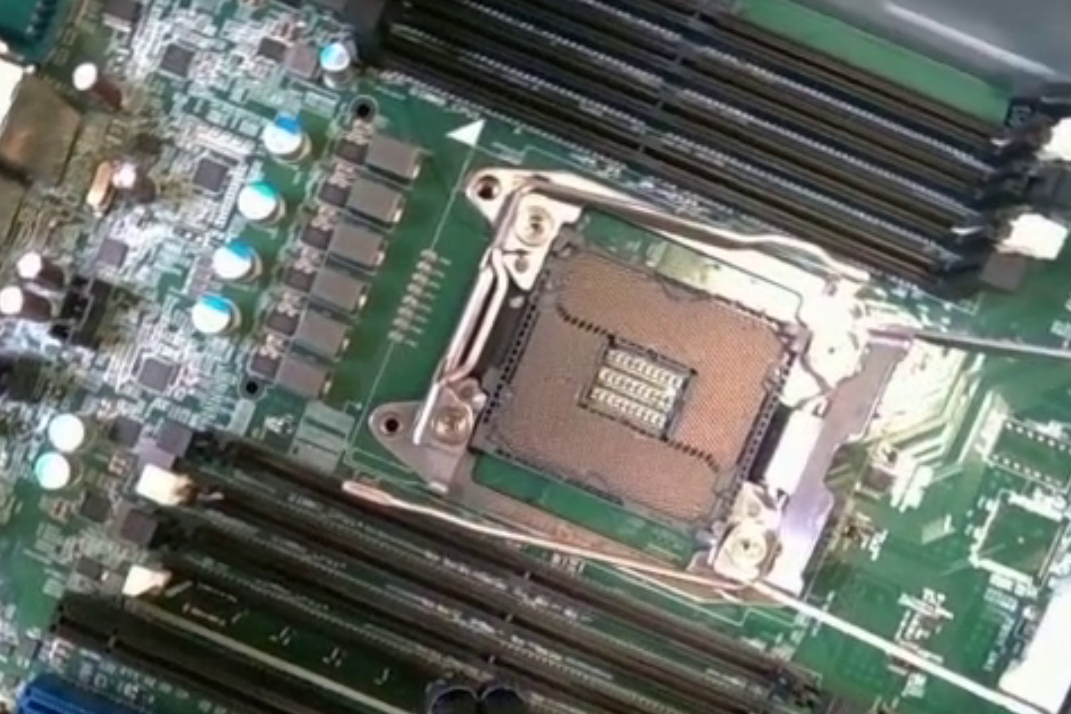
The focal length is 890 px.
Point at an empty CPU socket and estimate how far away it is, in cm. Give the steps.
Pixel: (629, 380)
Edges: (516, 342), (761, 435)
Apparent size = √((761 - 516)² + (435 - 342)²) = 262 px
True size ≈ 5.7 cm
Distance = focal length × true size / apparent size = 890 × 5.7 / 262 = 19.4 cm
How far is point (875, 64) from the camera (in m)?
0.189
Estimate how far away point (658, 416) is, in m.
0.196
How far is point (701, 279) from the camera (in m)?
0.195
